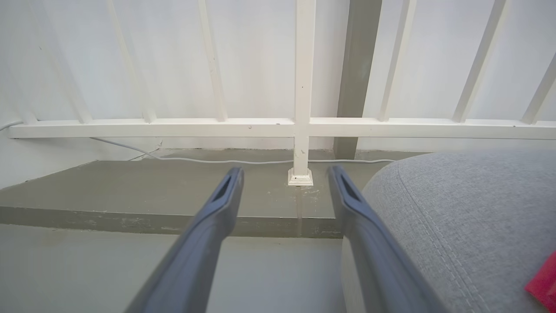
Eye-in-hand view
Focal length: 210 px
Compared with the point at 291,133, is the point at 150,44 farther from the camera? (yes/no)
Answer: yes
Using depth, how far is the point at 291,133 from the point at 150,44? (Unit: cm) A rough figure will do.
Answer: 57 cm
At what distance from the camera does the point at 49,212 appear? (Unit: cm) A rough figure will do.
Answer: 55 cm
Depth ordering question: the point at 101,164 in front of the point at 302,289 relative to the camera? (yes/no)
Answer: no
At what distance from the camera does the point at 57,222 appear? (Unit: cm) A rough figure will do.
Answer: 57 cm
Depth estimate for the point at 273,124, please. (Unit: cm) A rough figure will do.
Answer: 53 cm
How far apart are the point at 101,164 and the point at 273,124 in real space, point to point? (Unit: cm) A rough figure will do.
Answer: 66 cm
